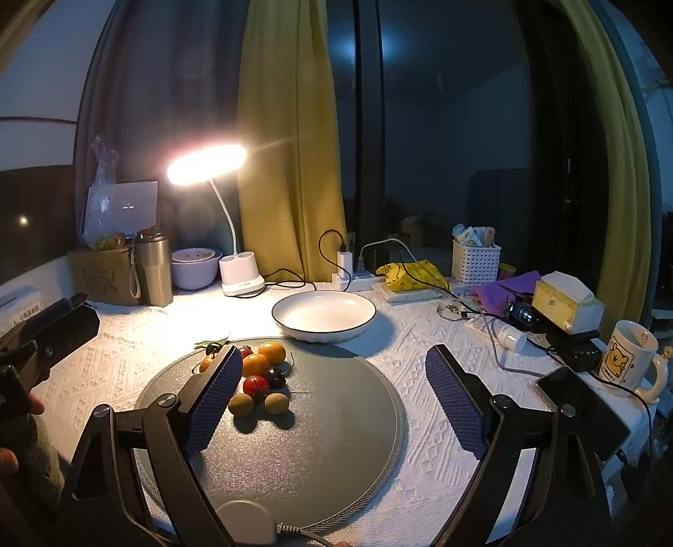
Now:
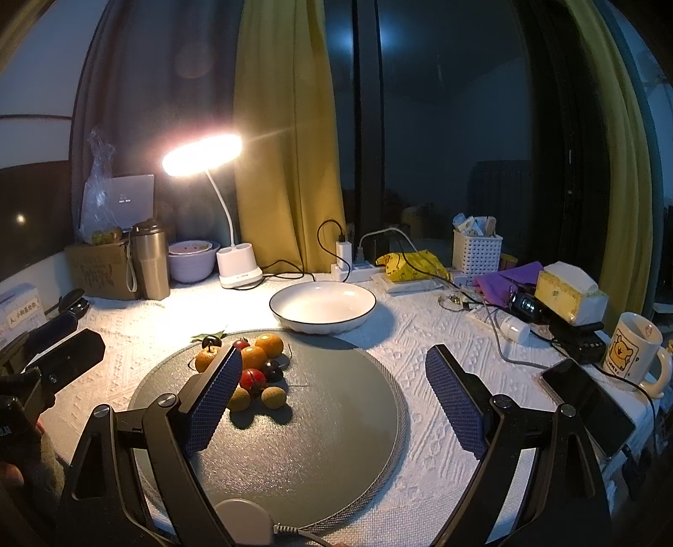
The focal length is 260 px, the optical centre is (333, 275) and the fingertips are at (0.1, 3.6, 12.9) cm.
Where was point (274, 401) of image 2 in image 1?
[276, 407]
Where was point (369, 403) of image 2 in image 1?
[369, 409]
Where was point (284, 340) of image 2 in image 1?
[286, 348]
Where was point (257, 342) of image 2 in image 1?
[260, 349]
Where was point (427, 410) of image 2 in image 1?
[424, 416]
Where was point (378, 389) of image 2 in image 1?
[378, 395]
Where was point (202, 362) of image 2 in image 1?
[206, 368]
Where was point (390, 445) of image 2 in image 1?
[389, 450]
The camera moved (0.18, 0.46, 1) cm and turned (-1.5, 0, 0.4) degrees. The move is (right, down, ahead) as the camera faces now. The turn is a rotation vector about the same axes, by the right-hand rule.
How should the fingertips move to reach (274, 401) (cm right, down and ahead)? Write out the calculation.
Match in image 1: (276, 407)
Lens distortion: too large to triangulate
Depth by eye ≈ 23.0 cm
Right of the camera ≈ -5.9 cm
Down from the camera ≈ 12.4 cm
Offset = (right, down, depth) - fingertips = (-5.9, 12.4, 23.0) - (0.1, 3.6, 12.9) = (-6.0, 8.8, 10.1) cm
Between the fingers? no
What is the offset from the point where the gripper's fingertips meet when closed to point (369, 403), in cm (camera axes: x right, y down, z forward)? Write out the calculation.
Match in image 1: (369, 409)
Lens distortion: too large to triangulate
Depth by eye ≈ 24.5 cm
Right of the camera ≈ 3.7 cm
Down from the camera ≈ 13.3 cm
Offset = (right, down, depth) - fingertips = (3.7, 13.3, 24.5) - (0.1, 3.6, 12.9) = (3.6, 9.7, 11.6) cm
Between the fingers? no
